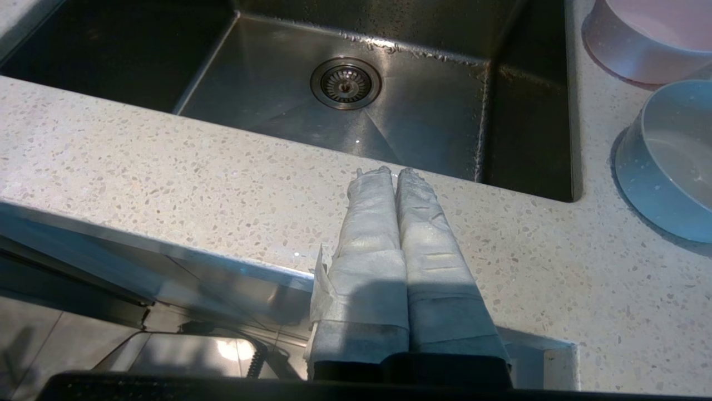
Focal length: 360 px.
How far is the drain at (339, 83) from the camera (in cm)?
60.5
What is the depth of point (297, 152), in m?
0.268
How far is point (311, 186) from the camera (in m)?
0.255
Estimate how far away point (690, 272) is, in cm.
23.7
